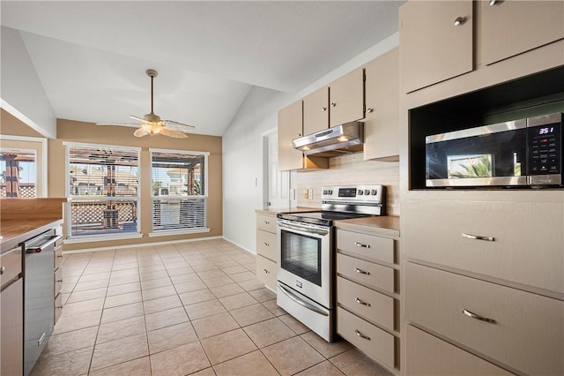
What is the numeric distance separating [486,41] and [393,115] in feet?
2.52

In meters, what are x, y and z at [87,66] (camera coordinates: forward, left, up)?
(3.77, 2.83, 1.77)

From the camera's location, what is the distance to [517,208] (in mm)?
1030

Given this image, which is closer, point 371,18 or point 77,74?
point 371,18

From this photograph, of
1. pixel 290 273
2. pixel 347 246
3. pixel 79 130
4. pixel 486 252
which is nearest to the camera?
pixel 486 252

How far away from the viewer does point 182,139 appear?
233 inches

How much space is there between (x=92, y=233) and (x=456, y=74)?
6198 mm

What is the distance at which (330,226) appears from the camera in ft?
6.45

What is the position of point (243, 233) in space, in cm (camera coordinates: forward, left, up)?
(508, 75, -89)

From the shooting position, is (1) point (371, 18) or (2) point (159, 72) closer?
(1) point (371, 18)

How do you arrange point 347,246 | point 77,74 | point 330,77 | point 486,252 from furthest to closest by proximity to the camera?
point 77,74 > point 330,77 > point 347,246 > point 486,252

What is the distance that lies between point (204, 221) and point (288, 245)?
4161 millimetres

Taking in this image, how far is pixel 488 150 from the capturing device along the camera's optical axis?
122 cm

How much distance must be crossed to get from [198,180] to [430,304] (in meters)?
5.69

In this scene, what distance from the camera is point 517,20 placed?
1035 mm

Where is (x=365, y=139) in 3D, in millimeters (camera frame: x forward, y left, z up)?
(2121, -684, 394)

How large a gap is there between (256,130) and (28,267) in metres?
3.57

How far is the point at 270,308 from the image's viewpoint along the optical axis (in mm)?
2588

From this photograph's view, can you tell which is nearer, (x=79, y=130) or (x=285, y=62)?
(x=285, y=62)

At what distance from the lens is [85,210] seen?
5109 mm

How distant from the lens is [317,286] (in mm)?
2064

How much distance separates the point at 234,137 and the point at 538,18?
5013 mm

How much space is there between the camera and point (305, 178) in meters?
3.35
